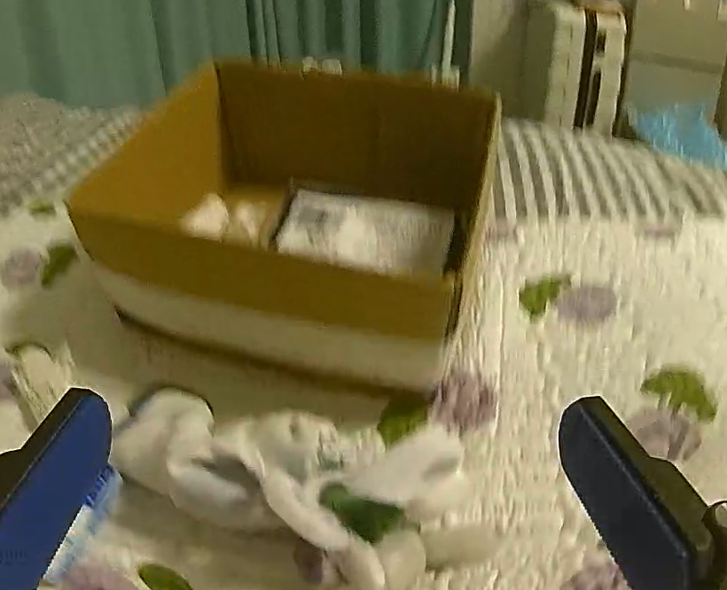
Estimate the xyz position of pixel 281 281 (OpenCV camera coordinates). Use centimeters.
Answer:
(-3.8, -0.6, 25.4)

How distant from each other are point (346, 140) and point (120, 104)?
1.133m

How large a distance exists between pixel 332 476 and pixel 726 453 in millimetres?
206

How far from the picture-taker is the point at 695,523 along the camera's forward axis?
66 mm

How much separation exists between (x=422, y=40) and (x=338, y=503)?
2.146m

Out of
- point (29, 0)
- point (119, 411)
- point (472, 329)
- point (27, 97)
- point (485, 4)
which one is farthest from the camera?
point (485, 4)

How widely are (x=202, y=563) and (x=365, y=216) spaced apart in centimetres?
21.8

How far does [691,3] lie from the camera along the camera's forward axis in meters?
1.385

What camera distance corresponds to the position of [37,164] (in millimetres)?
475

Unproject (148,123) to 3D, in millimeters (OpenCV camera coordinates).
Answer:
(-138, -109, 320)

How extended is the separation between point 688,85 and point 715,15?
27.6cm

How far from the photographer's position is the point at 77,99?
109.2 centimetres

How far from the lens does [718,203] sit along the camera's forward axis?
0.429 meters

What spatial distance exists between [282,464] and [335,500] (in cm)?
3.2

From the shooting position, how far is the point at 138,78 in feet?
4.372

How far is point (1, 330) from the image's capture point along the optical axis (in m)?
0.331

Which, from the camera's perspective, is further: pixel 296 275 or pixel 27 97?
pixel 27 97

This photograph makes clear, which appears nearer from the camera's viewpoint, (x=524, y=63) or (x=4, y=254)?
(x=4, y=254)

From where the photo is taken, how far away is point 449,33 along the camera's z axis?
192.6cm

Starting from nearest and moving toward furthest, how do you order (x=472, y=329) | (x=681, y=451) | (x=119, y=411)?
(x=681, y=451) < (x=119, y=411) < (x=472, y=329)

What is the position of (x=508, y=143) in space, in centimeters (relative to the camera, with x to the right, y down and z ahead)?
(14.1, -14.3, 50.1)

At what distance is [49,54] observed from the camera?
0.961m

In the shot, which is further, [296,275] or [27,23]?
[27,23]
